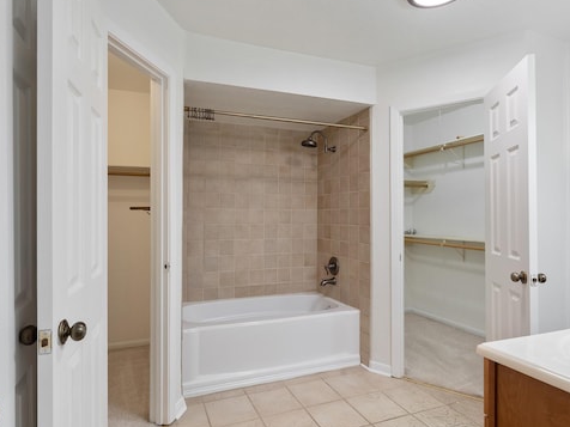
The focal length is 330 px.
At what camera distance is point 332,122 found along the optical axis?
10.9 feet

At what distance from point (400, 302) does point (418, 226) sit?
194 centimetres

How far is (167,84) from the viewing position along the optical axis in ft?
6.28

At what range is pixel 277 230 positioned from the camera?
3.48 metres

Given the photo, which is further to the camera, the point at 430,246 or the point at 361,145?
the point at 430,246

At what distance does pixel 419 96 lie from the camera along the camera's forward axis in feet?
8.24

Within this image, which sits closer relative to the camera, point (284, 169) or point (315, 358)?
point (315, 358)

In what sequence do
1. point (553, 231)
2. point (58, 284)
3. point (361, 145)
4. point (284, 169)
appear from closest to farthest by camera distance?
1. point (58, 284)
2. point (553, 231)
3. point (361, 145)
4. point (284, 169)

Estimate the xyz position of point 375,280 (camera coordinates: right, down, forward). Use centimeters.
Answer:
(72, 54, 266)

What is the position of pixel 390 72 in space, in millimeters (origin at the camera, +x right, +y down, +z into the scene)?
(830, -1112, 2635)

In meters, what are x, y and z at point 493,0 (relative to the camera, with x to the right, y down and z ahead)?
(1.16, -1.18, 1.88)

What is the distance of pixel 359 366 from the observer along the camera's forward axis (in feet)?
9.04

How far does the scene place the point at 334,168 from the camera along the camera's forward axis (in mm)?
3302

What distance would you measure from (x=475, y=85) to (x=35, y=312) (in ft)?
8.89

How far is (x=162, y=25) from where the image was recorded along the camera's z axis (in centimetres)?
187

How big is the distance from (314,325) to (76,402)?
1955 millimetres

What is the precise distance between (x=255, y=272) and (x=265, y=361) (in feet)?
3.38

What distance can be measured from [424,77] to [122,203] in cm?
276

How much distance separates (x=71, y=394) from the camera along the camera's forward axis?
927 mm

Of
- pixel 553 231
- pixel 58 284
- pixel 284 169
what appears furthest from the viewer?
pixel 284 169

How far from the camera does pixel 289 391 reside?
234cm

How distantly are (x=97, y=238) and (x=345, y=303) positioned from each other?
2342 mm
